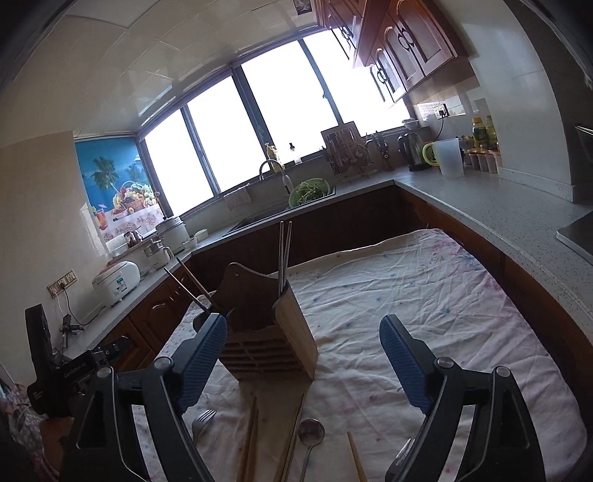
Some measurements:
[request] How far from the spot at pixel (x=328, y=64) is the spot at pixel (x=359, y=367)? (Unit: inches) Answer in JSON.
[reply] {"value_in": 86}
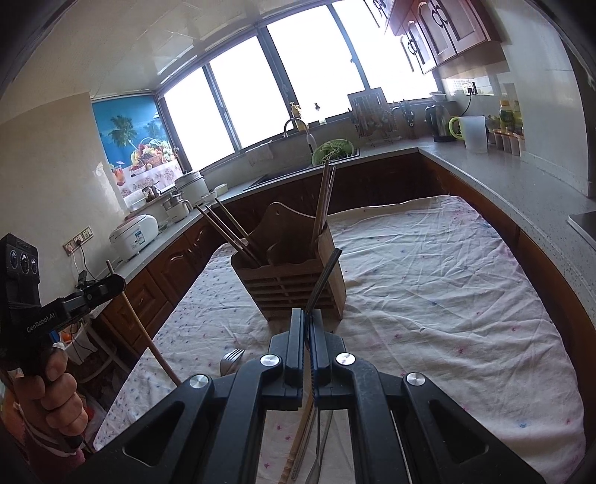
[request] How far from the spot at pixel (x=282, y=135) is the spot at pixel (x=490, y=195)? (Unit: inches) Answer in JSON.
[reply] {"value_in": 73}
